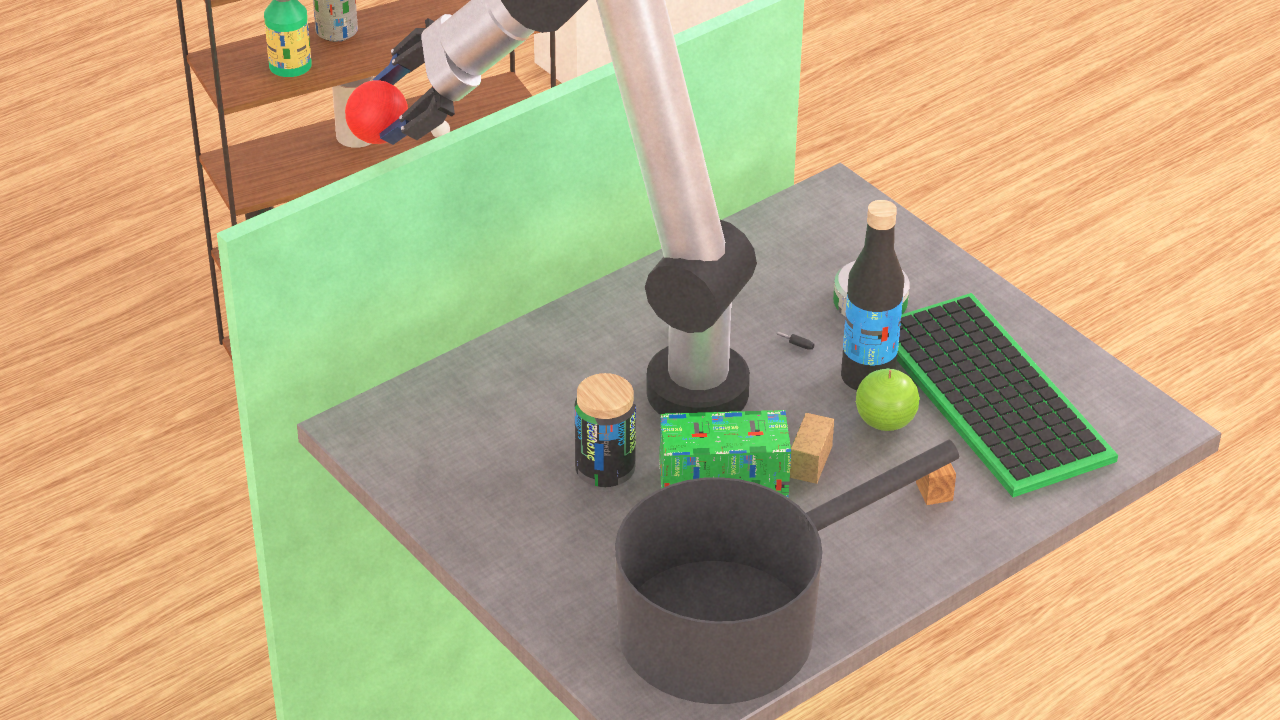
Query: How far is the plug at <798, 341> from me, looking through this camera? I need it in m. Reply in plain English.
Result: It's about 2.92 m away.
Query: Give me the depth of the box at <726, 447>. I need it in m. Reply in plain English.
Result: 2.69 m or so.
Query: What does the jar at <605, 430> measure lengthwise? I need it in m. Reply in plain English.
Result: I make the jar at <605, 430> about 0.12 m.
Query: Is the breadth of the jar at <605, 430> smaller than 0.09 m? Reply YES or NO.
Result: YES
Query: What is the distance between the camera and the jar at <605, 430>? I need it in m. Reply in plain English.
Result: About 2.69 m.
